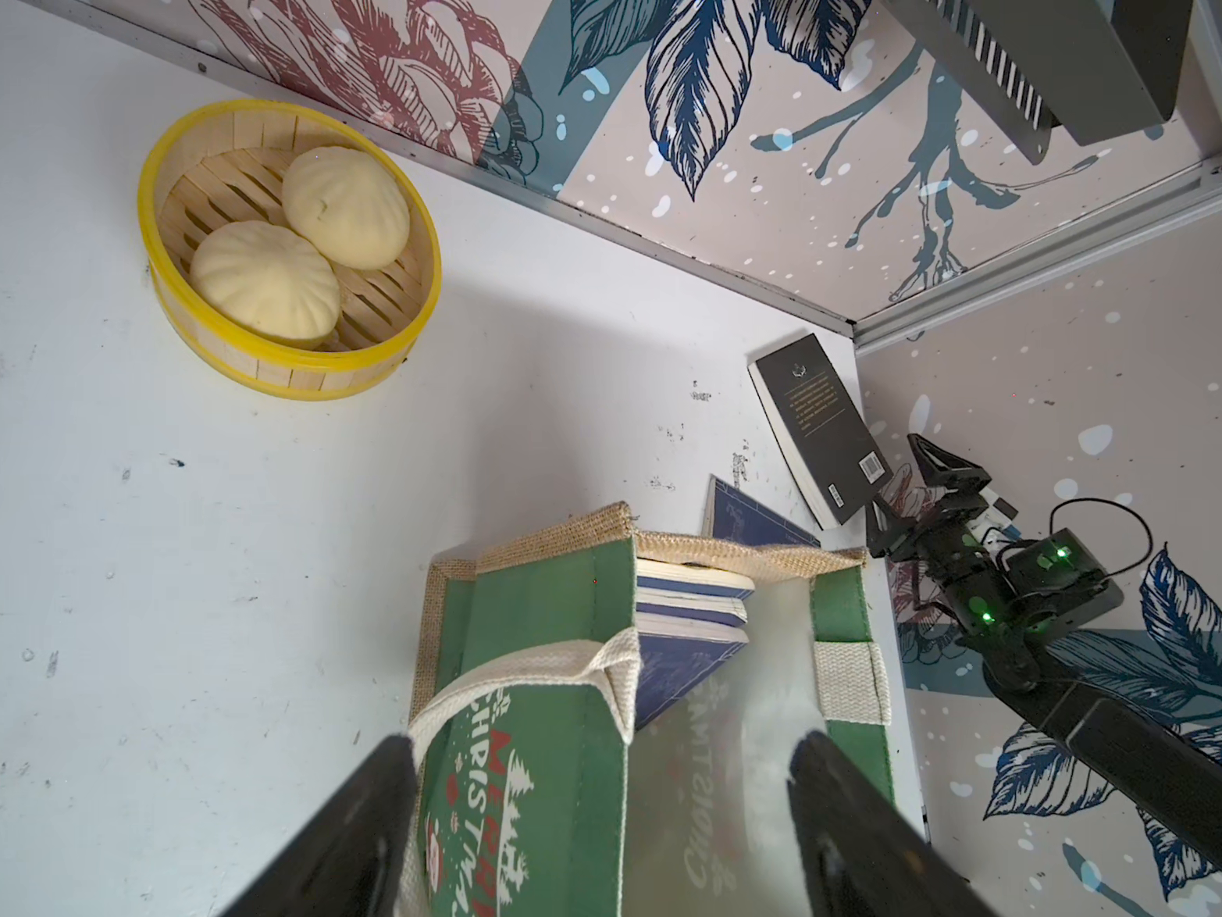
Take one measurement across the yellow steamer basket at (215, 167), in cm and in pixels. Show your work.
True span ≈ 16.9 cm
Edge pixels: (212, 366), (352, 130)
Apparent span = √((352 − 212)² + (366 − 130)²) = 274 px
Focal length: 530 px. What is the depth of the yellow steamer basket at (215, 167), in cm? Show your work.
Distance = focal length × true span ÷ apparent span = 530 × 16.9 ÷ 274 = 32.7 cm
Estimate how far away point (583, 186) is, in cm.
54.7
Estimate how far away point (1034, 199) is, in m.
0.601
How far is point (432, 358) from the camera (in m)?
0.420
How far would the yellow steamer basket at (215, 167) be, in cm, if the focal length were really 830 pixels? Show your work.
Distance = focal length × true span ÷ apparent span = 830 × 16.9 ÷ 274 = 51.2 cm
